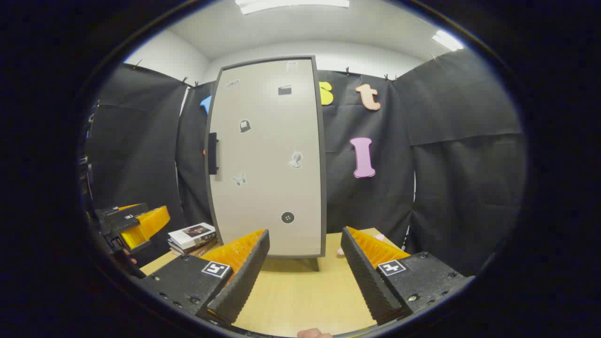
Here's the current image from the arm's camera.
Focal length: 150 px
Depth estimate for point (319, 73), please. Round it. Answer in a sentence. Point (319, 73) is at a depth of 97 cm.
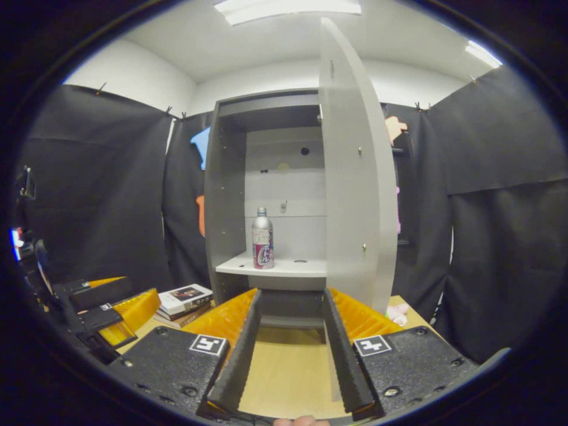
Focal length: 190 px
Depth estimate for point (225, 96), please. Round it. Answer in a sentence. Point (225, 96) is at a depth of 120 cm.
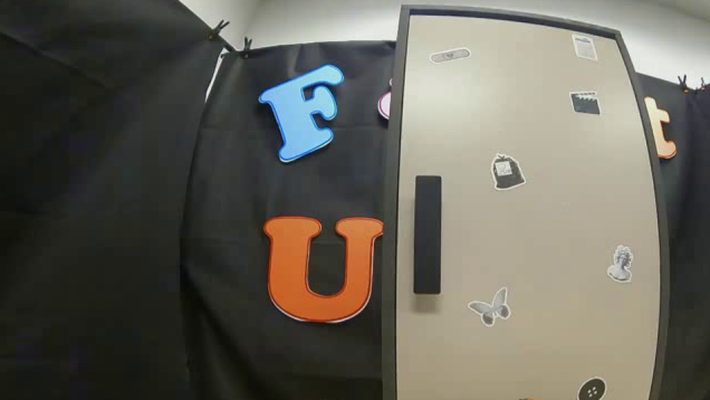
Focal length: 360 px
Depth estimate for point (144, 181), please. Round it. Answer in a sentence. Point (144, 181) is at a depth of 82 cm.
